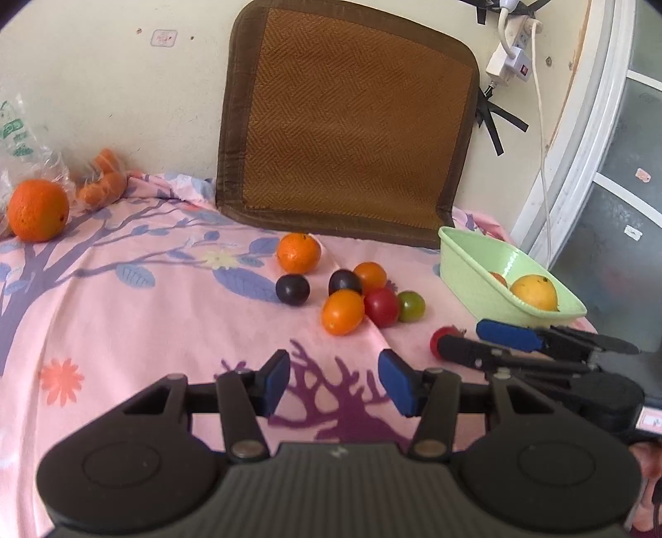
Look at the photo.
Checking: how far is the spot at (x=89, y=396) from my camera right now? 4.6 inches
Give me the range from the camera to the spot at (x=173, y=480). 1.7 inches
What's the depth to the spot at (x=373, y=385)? 7.4 inches
